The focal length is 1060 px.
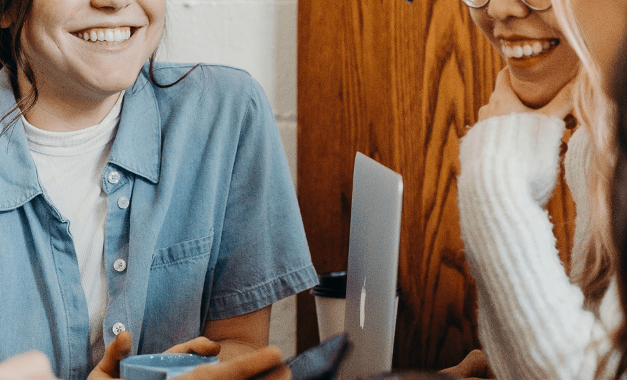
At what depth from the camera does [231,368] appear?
92 cm

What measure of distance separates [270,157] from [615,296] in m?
0.56

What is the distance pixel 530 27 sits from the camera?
132 centimetres

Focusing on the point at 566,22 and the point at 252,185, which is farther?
the point at 252,185

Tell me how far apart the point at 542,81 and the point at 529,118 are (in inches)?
4.2

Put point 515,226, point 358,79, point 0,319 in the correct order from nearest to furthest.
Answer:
point 515,226 < point 0,319 < point 358,79

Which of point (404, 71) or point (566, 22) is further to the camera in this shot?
point (404, 71)

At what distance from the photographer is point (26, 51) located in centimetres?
144

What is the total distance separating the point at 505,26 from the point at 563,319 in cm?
43

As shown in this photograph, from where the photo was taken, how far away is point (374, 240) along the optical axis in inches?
40.3

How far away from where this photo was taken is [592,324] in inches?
42.3

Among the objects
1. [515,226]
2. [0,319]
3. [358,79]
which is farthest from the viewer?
[358,79]

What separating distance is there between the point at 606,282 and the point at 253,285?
491mm

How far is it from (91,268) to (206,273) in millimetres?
165

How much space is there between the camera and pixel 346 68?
5.40ft

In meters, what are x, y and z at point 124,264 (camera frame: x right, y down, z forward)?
(-0.25, 0.10, 1.42)

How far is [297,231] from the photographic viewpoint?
1531 millimetres

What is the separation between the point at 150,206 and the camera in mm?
1450

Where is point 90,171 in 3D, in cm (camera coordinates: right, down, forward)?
(-31, -2, 146)

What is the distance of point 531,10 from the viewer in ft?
4.28

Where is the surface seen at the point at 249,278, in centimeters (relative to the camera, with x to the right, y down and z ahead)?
(-9, 12, 150)

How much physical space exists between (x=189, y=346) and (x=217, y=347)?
0.04m
